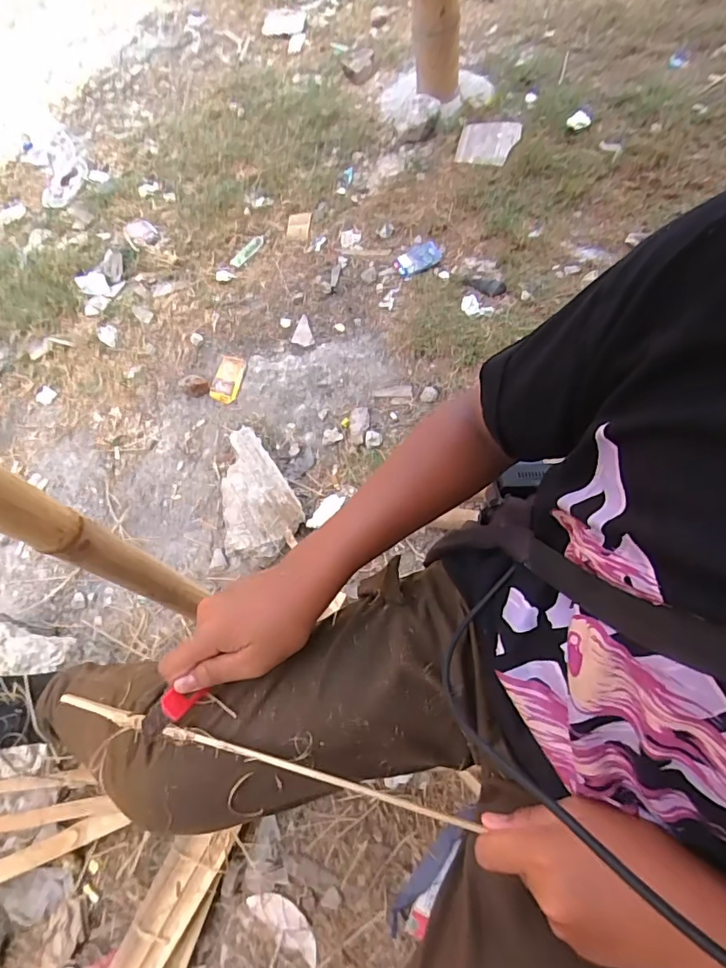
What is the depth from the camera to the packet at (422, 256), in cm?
117.5
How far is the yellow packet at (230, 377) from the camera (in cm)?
109.0
